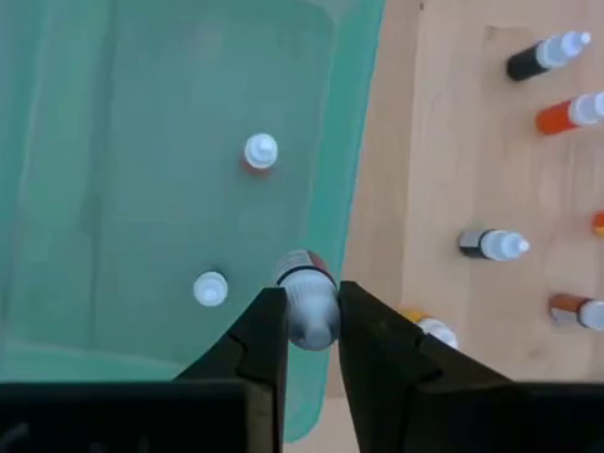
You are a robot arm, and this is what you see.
distance from camera to the small food-coloring bottle seen at x=306, y=302 in metres? Just the number. 0.096
Estimate the extra distance from the camera to the spot at pixel x=9, y=137 compared with the spot at pixel x=29, y=408. [metres] Just the number. 0.185
distance the spot at pixel x=527, y=312 and the small food-coloring bottle seen at x=306, y=302
[metres] Just the number. 0.241
Is distance camera to the spot at pixel x=205, y=218 smaller than 0.5 m? Yes.
Report the depth value at the spot at pixel x=469, y=69. [metres] Just the number. 0.276
How much further from the lens than the spot at pixel x=38, y=50 is the spot at pixel x=472, y=305 in metres? Just the number. 0.050
How far off is the spot at pixel x=9, y=137 from the spot at pixel x=38, y=50 in metres? Just the number. 0.053
Find the distance between the spot at pixel x=527, y=312 and the camera. [metres] Just the number. 0.281
